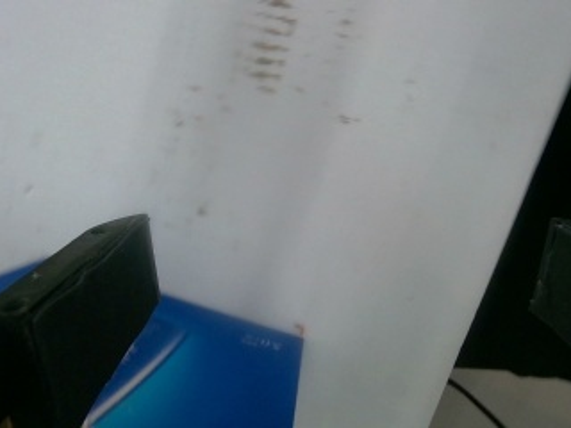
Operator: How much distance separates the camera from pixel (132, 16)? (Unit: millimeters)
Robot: 317mm
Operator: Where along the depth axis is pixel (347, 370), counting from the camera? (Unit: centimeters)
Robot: 35.4cm
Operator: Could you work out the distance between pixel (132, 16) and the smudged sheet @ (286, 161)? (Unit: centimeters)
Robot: 16.8cm
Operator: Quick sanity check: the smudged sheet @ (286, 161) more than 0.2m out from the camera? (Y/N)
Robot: Y
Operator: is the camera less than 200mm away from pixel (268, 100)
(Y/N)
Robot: N
